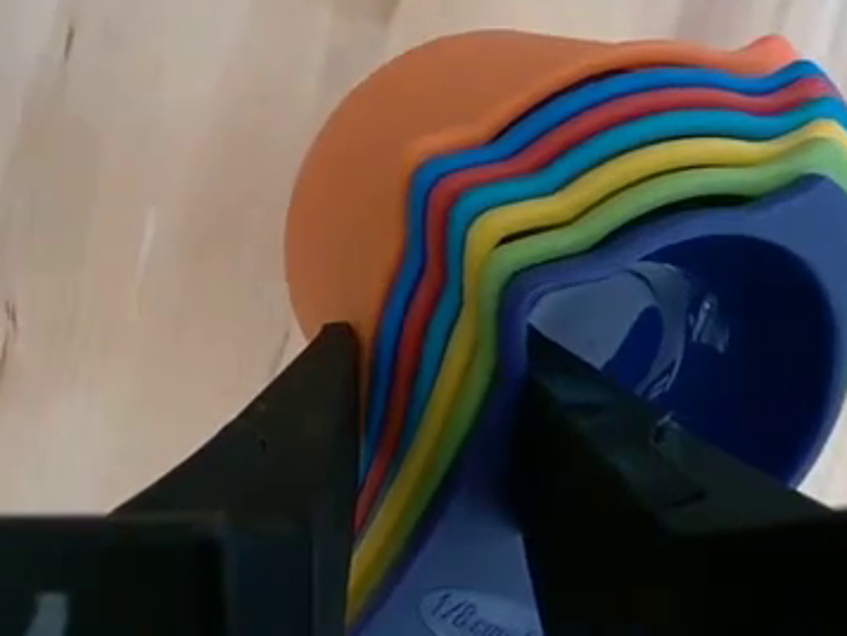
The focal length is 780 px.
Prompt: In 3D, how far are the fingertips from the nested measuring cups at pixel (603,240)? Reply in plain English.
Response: Distance from the fingertips to the nested measuring cups at pixel (603,240): 0.03 m.

